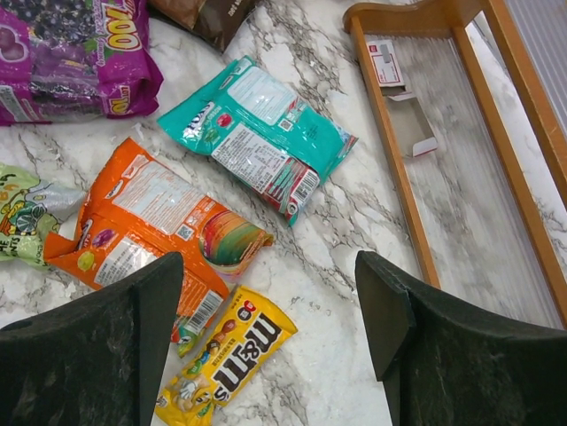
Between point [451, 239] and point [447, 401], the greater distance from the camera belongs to point [451, 239].
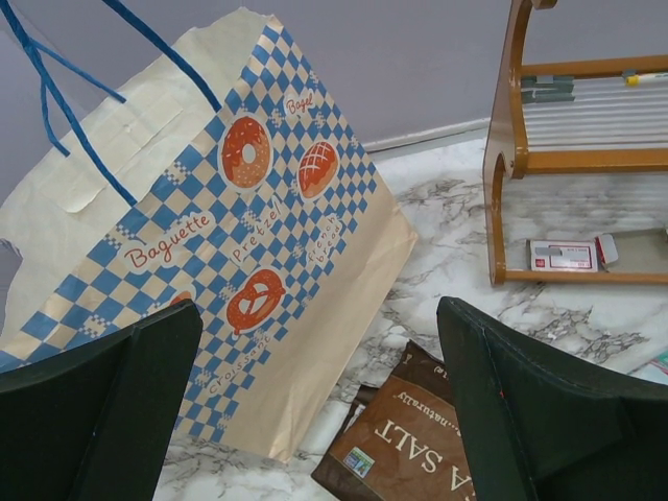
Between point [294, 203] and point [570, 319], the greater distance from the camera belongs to point [570, 319].
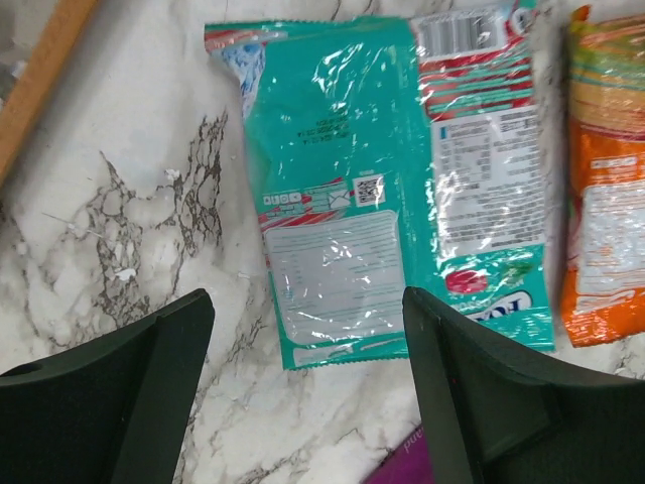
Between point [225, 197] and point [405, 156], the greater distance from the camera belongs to point [225, 197].
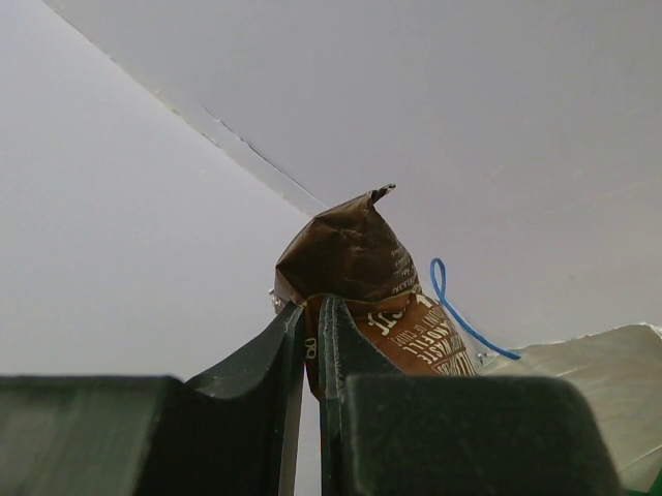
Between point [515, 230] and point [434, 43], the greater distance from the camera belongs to point [515, 230].
